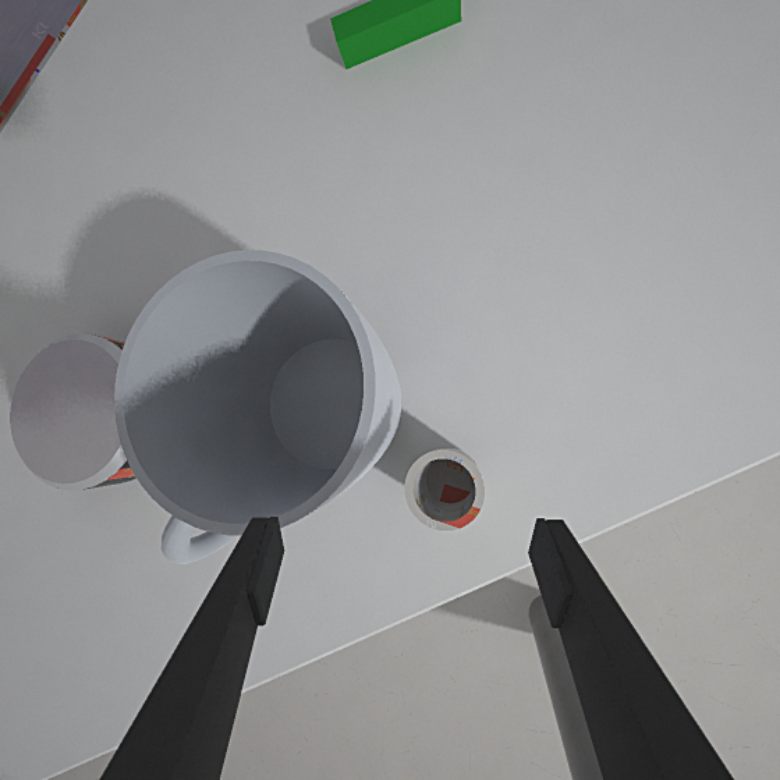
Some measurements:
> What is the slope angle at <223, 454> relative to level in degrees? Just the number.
85
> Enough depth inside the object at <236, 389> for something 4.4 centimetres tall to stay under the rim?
Yes
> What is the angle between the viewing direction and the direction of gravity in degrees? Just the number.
12
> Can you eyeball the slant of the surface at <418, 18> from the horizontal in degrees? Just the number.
90
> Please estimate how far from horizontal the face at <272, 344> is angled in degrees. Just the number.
82
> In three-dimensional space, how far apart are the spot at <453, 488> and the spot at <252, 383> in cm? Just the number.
11.6
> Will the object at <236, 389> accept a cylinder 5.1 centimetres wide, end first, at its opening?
Yes
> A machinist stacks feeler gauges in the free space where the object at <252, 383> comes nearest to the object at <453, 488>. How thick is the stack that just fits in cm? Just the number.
1.3
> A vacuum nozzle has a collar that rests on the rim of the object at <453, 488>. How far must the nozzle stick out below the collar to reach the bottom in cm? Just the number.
3.7
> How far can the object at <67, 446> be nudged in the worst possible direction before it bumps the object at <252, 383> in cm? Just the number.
5.0
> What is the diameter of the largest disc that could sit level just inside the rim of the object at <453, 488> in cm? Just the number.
2.6
